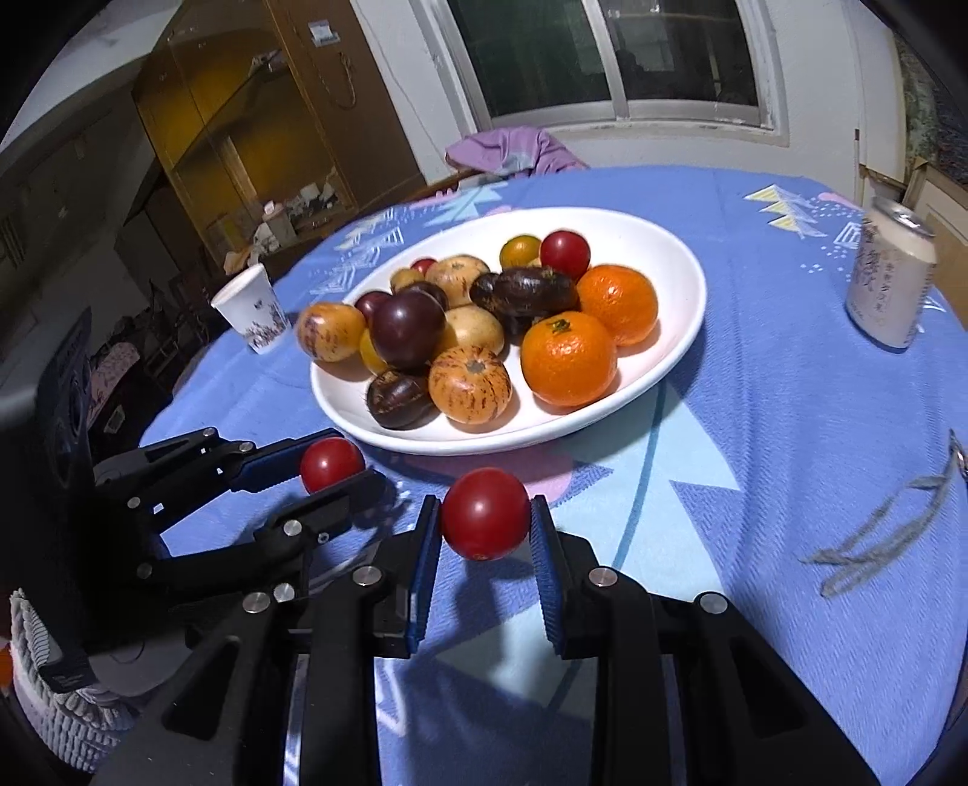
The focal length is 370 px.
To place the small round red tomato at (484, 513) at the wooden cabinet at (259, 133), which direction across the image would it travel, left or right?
Left.
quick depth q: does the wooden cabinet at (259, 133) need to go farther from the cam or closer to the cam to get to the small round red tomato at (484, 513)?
Closer.
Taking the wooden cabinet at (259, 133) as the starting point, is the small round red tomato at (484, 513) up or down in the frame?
Down.
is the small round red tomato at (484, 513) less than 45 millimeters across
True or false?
True.
